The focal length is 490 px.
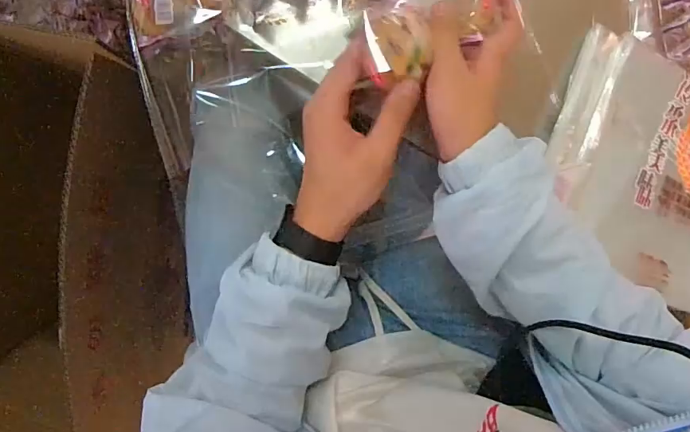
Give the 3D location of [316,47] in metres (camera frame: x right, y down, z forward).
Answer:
(-0.031, -0.151, 0.434)

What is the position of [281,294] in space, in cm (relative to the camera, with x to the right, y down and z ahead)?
(-4.7, 5.5, 34.2)

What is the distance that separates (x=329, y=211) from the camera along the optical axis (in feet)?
1.168

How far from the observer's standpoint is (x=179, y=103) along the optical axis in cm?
38.2

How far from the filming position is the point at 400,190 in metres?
0.536

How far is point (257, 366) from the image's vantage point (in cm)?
35.3

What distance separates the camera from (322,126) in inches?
13.76

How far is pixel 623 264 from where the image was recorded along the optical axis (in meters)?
0.445

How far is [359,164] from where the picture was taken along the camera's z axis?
1.124 feet

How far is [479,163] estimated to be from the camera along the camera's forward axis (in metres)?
0.334

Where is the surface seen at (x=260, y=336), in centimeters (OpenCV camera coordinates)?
(-6.6, 8.8, 35.1)

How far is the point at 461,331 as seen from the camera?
49.4cm
